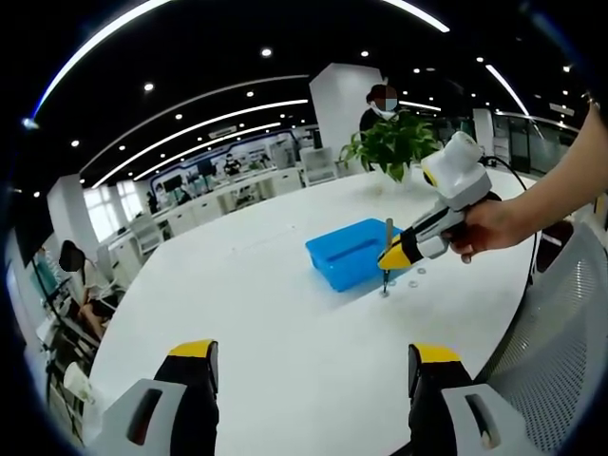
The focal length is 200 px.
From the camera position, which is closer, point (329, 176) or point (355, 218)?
point (355, 218)

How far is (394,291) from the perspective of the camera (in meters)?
0.297

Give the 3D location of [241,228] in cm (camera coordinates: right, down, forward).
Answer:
(-28.7, -7.1, 74.0)

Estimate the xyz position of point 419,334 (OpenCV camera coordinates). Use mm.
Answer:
(132, 112, 214)

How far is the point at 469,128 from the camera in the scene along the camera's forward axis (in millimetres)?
1091

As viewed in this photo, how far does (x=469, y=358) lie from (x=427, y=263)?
205 millimetres

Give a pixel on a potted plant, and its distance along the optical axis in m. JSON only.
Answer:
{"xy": [394, 142], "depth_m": 0.568}

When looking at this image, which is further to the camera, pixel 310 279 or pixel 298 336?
pixel 310 279

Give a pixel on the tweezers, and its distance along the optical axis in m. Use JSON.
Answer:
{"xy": [389, 233], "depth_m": 0.251}

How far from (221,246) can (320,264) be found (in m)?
0.435

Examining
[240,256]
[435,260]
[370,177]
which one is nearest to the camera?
[435,260]

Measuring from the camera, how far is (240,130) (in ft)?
14.266

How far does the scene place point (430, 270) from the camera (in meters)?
0.314

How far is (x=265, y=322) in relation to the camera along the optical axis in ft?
0.962

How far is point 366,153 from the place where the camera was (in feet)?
2.288

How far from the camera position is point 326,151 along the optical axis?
8.846ft

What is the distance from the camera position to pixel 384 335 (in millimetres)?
229

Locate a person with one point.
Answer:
(381, 103)

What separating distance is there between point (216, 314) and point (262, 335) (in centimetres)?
12.1

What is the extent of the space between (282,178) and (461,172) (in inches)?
106.79

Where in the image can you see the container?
(351, 256)

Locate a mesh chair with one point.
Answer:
[560, 314]
